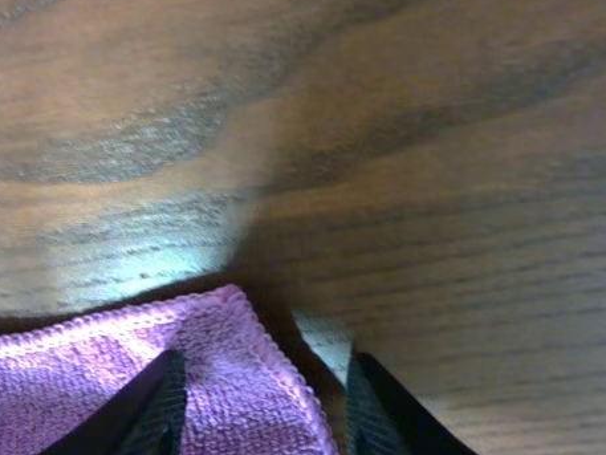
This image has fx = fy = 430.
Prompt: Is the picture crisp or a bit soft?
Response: A bit soft and grainy

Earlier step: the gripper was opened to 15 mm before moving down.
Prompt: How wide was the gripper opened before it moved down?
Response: The gripper was opened to 15 mm.

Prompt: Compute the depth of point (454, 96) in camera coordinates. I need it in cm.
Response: Around 8.2 centimeters.

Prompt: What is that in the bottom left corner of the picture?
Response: A corner of purple cloth

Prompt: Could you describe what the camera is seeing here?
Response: A corner of a purple, textured cloth lies on a dark brown wooden surface with visible grain. Two dark gripper fingertips reach in from the bottom edge, and a patch of light reflects off the wood near the cloth.

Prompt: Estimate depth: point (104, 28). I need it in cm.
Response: Around 8.3 centimeters.

